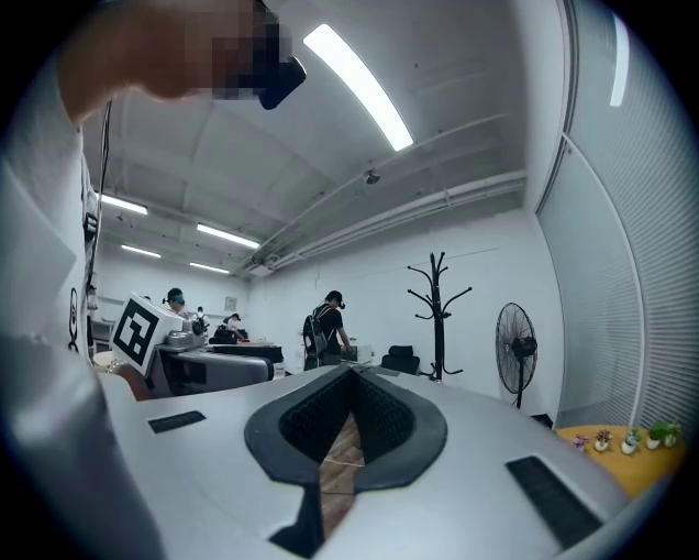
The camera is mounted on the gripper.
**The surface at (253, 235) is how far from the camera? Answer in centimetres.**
390

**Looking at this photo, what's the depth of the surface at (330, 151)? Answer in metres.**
2.06

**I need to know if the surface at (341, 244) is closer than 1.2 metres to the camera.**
No.

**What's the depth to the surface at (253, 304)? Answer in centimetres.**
536

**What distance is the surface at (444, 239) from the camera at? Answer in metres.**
2.08

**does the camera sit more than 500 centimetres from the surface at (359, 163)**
No.

